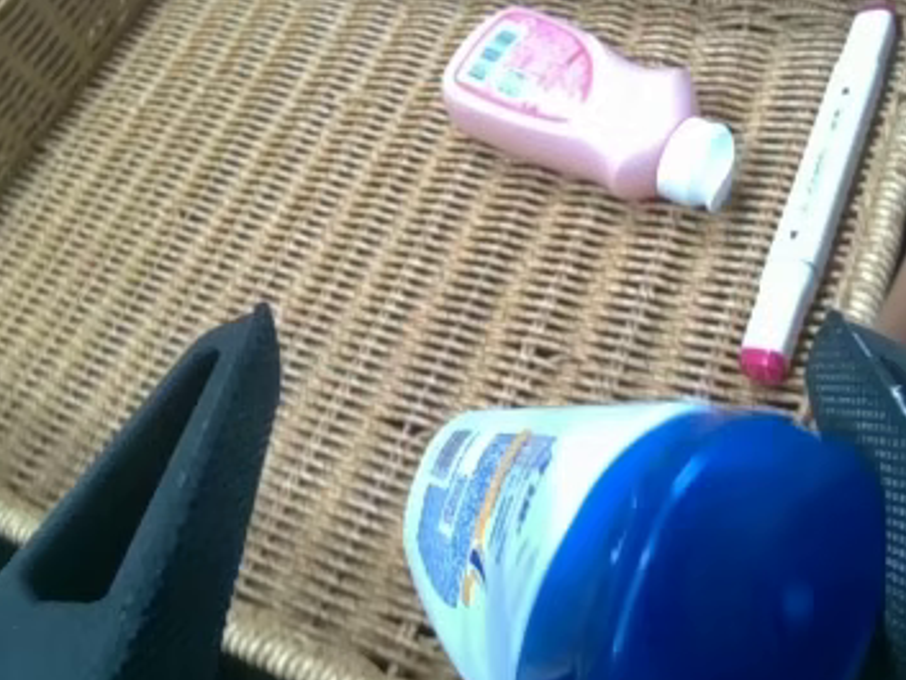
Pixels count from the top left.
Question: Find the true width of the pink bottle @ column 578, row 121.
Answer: 4.3 cm.

